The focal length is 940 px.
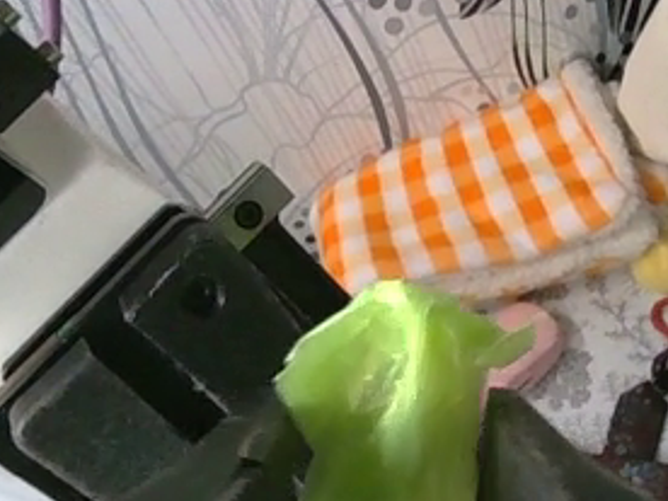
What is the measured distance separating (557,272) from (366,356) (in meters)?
0.578

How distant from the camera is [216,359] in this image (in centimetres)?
20.3

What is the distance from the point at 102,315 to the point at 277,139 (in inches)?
22.88

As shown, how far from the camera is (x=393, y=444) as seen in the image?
0.446 ft

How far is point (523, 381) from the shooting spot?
0.695 m

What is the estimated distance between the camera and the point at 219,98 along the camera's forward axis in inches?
29.07

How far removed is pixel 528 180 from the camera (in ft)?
2.336

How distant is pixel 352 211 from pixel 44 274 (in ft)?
1.780

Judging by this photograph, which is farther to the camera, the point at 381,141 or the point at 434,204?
the point at 381,141

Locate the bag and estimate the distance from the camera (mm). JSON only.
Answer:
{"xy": [388, 422], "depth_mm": 136}

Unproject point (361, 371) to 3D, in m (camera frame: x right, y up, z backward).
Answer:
(0.004, -0.018, -0.139)

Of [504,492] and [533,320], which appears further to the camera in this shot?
[533,320]

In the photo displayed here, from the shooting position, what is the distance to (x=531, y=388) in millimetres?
696

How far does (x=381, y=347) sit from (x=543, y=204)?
0.577 m

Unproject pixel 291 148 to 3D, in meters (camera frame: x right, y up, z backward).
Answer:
(-0.034, 0.084, -0.793)

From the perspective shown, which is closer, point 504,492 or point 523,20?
point 504,492

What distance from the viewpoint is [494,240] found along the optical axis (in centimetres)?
69.7

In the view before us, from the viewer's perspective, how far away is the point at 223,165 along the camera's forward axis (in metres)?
0.788
